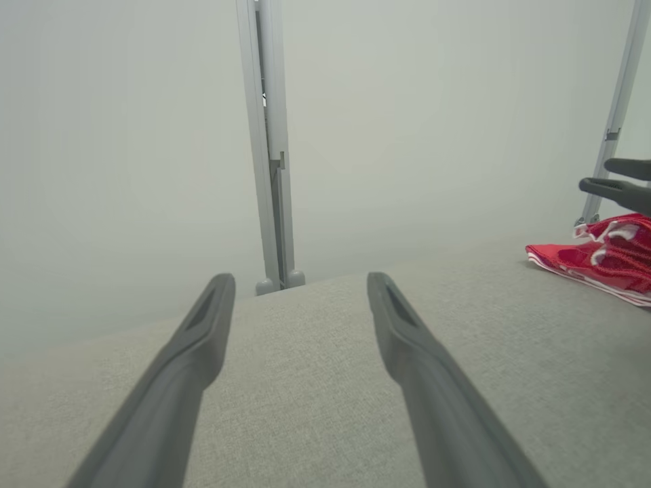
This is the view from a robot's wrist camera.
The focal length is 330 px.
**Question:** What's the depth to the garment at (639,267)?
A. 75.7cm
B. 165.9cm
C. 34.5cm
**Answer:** C.

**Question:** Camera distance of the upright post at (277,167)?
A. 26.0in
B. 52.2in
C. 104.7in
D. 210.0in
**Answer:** A.

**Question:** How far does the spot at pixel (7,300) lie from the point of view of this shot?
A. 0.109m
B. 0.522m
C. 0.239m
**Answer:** B.

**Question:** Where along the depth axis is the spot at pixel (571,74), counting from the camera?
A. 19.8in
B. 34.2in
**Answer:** B.

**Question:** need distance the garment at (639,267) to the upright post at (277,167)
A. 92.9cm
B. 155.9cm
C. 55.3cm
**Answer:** C.

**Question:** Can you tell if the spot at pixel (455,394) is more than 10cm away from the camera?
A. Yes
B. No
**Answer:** B.

